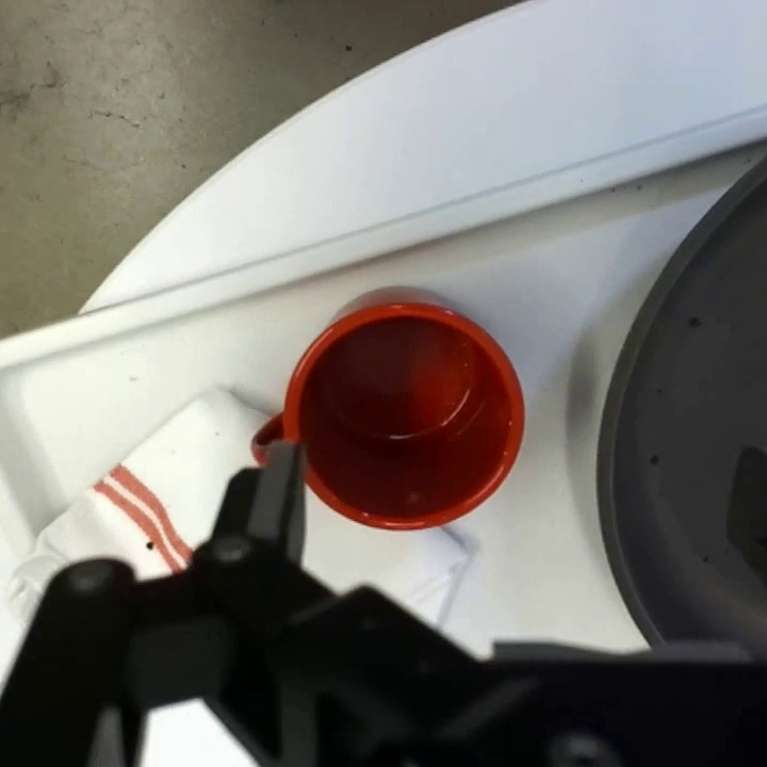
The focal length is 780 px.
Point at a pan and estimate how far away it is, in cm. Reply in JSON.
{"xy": [751, 265], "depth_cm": 34.9}
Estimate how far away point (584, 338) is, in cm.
37.3
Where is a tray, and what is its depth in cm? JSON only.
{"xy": [61, 384], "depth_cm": 39.1}
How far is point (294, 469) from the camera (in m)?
0.142
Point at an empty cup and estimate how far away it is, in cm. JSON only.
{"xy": [406, 426], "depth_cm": 38.0}
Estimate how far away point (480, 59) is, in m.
0.342
